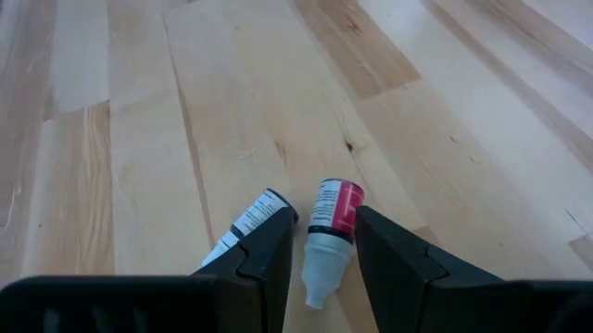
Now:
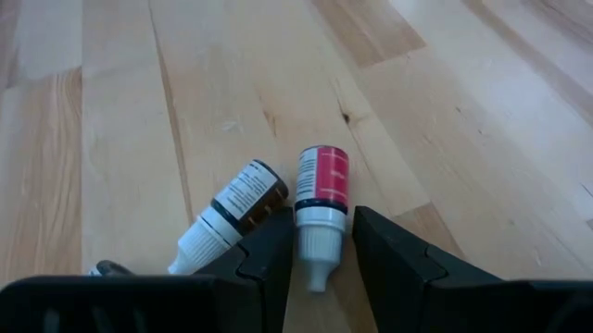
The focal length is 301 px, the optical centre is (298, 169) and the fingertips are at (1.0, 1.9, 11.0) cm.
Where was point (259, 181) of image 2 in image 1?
[272, 209]
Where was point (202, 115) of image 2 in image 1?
[219, 145]
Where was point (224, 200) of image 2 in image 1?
[242, 226]
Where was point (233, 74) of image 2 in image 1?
[246, 106]
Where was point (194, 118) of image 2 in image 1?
[212, 148]
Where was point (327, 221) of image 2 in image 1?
[336, 250]
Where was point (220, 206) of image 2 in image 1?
[238, 231]
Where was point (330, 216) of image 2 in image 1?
[339, 246]
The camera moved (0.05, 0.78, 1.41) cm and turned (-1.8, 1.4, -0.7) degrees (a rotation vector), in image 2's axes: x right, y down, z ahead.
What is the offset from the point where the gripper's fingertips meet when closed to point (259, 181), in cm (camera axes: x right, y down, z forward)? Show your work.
Match in image 1: (272, 209)
Lens distortion: small
Corrected for the turn = (272, 209) rotated by (1.8, -1.4, 0.7) degrees = (264, 199)
Disparity in y = 199 − 181 = 18 px
Pixels from centre = 199 − 169 = 30 px
Depth = (focal length × move down − pixels from centre × move ahead) / disparity = (301 × 0.78 − 30 × 1.41) / 18 = (234.78 − 42.3) / 18 = 192.48 / 18 = 10.7 cm
Right of the camera = (x − centre x) × depth / focal length = (259 − 298) × 10.7 / 301 = -1.4 cm
Down from the camera = (y − centre y) × depth / focal length = (181 − 169) × 10.7 / 301 = 0.4 cm
From the fingertips = (right, down, depth) − fingertips = (-1.4, 0.4, 10.7) − (1.0, 1.9, 11.0) = (-2.4, -1.5, -0.3) cm
Would the fingertips close on that exact spot? maybe
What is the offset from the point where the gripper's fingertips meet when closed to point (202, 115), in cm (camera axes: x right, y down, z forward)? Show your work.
Match in image 1: (219, 145)
Lens distortion: small
Corrected for the turn = (219, 145) rotated by (1.8, -1.4, 0.7) degrees = (211, 134)
Disparity in y = 134 − 115 = 19 px
Pixels from centre = 134 − 169 = -35 px
Depth = (focal length × move down − pixels from centre × move ahead) / disparity = (301 × 0.78 − (-35) × 1.41) / 19 = (234.78 − (-49.35)) / 19 = 284.13 / 19 = 15.0 cm
Right of the camera = (x − centre x) × depth / focal length = (202 − 298) × 15.0 / 301 = -4.8 cm
Down from the camera = (y − centre y) × depth / focal length = (115 − 169) × 15.0 / 301 = -2.7 cm
From the fingertips = (right, down, depth) − fingertips = (-4.8, -2.7, 15.0) − (1.0, 1.9, 11.0) = (-5.8, -4.6, 4.0) cm
Would the fingertips close on that exact spot? no
